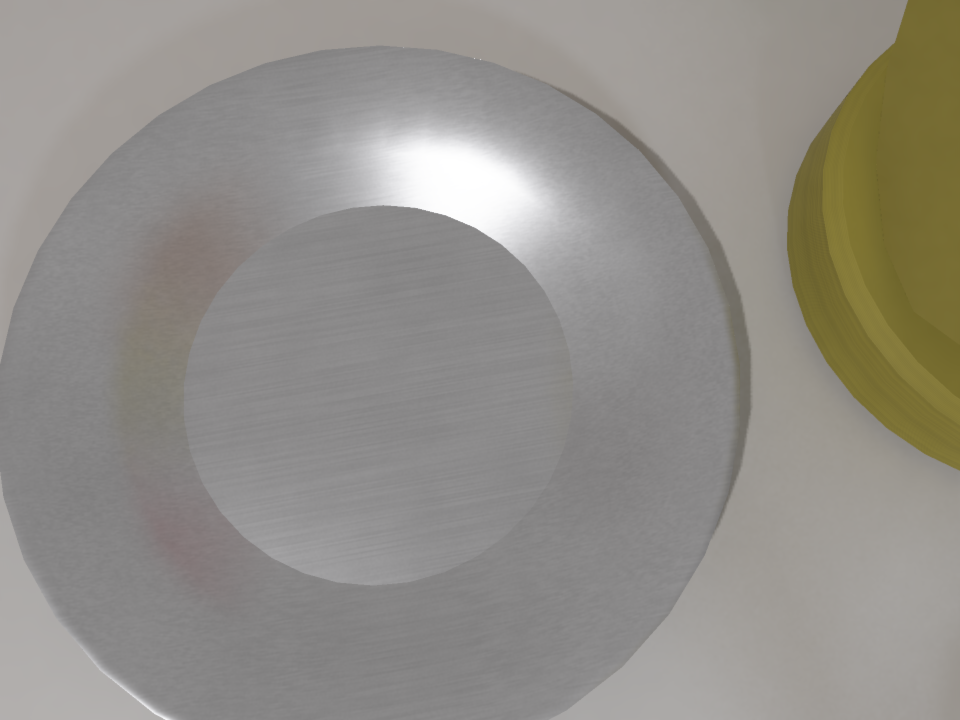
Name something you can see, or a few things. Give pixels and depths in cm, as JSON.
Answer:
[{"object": "plate", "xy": [368, 398], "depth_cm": 24.1}]

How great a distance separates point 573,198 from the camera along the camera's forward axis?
0.25 metres

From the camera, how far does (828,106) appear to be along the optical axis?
0.890 ft

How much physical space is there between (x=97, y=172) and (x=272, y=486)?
10.3cm

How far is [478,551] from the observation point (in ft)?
0.76

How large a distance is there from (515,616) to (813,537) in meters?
0.09

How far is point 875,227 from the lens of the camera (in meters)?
0.22

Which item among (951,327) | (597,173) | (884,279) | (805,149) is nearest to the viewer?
(951,327)

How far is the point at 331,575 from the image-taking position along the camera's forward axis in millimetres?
228

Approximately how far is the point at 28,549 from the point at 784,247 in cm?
23.1

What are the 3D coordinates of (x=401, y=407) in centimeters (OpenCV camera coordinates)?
(-2.3, 1.4, 24.1)

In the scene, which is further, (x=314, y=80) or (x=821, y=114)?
(x=821, y=114)

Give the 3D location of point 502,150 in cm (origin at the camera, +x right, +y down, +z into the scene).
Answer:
(0.7, -6.4, 25.1)

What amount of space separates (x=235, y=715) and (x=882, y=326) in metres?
0.19

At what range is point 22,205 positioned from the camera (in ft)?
0.85

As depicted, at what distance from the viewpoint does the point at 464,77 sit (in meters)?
0.25

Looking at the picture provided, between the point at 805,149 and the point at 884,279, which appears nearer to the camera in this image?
the point at 884,279

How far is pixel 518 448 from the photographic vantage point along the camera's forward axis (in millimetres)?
238
